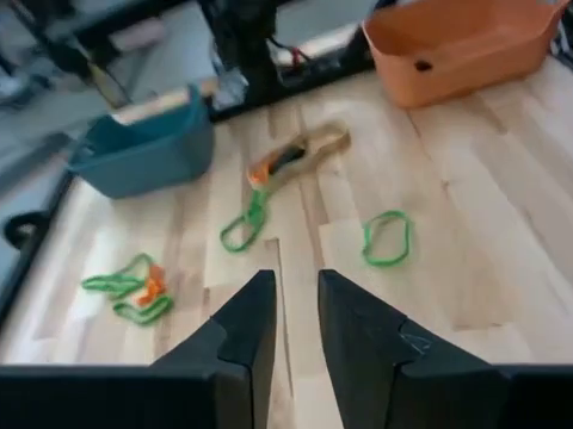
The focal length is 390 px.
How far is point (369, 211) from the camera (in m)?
0.403
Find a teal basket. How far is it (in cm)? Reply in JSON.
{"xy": [148, 155], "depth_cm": 50.5}
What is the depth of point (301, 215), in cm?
43.4
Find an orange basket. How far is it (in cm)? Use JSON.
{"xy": [454, 47], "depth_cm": 53.7}
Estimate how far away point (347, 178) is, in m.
0.446
